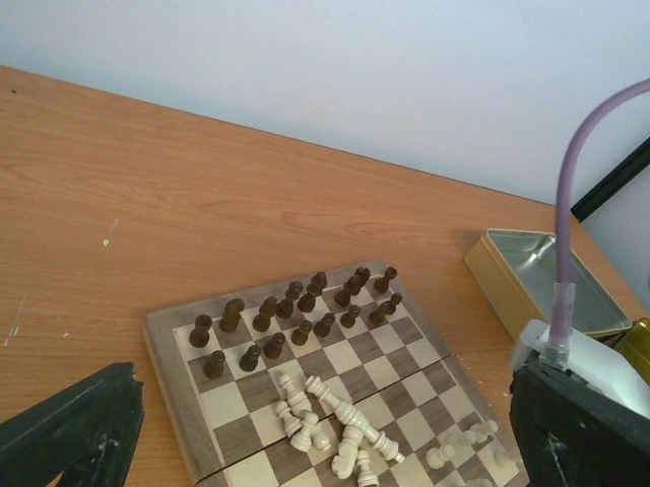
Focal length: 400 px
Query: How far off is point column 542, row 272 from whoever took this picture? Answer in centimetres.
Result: The depth is 67.1 centimetres.
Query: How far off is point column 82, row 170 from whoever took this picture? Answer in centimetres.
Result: The depth is 45.9 centimetres.
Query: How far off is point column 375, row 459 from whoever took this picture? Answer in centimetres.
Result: The depth is 33.2 centimetres.
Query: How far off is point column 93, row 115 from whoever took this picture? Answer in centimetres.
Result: The depth is 53.1 centimetres.
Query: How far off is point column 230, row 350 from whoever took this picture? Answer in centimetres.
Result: The depth is 35.0 centimetres.
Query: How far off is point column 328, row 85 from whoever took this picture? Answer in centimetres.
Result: The depth is 63.5 centimetres.
